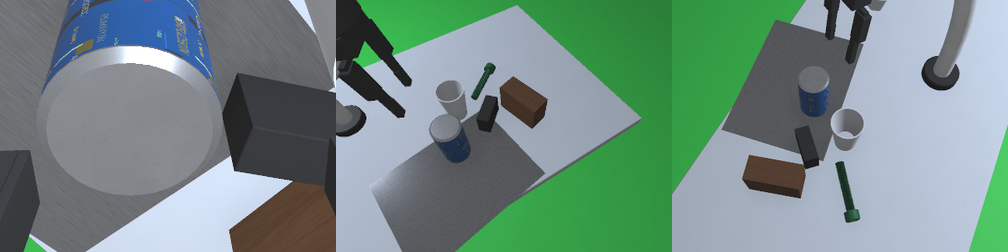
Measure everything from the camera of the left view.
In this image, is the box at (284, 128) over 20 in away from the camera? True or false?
false
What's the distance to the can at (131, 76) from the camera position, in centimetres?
Roughly 17.3 cm.
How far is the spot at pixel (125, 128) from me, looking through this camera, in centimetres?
That's 18.5 cm.
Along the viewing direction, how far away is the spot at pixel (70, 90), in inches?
About 6.9 in.
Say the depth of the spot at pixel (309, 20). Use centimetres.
Around 29.9 cm.
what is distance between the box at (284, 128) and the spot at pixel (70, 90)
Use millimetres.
~139 mm
